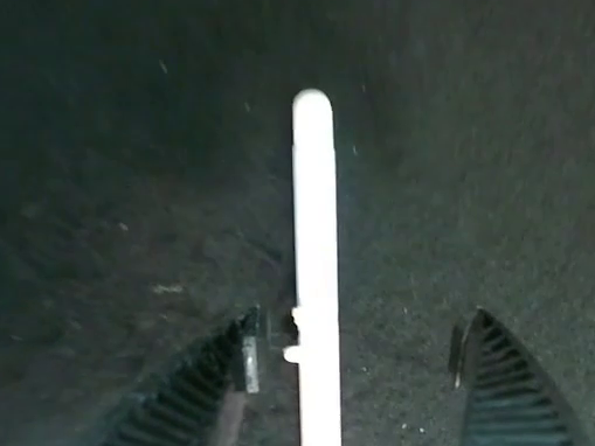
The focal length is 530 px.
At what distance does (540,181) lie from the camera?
0.192 m

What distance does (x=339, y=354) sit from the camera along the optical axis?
0.192m

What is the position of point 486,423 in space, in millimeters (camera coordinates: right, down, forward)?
(32, 33, 88)

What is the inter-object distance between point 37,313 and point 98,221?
0.122 ft

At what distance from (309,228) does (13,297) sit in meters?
0.100

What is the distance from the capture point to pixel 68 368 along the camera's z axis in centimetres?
18.0

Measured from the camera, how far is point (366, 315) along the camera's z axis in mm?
190

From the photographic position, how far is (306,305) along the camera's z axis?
0.182 m

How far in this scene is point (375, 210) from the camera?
0.605ft

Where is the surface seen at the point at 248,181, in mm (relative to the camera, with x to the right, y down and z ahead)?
(-17, -14, 178)

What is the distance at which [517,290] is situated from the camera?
196mm

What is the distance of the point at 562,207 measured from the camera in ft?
0.637

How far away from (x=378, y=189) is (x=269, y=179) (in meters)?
0.038

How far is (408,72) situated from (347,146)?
32 mm

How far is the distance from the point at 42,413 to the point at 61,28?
12.7 centimetres

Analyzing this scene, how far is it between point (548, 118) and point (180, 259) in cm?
13.8

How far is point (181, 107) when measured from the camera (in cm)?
17.3

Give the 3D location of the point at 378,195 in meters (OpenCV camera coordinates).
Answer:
(0.028, -0.010, 0.184)
